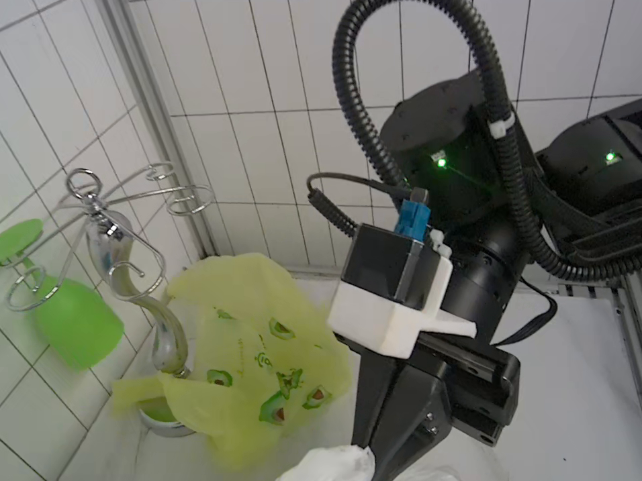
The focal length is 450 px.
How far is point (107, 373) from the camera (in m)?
0.694
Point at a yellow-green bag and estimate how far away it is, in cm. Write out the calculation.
Location: (272, 364)
Endpoints: (204, 433), (291, 278)
Size in the image = √((291 − 204)² + (433 − 278)²) = 178 px
Physical size ≈ 22.1 cm
Distance = focal length × physical size ÷ size in the image = 450 × 22.1 ÷ 178 = 55.9 cm
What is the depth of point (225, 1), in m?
0.591
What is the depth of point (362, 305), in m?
0.190
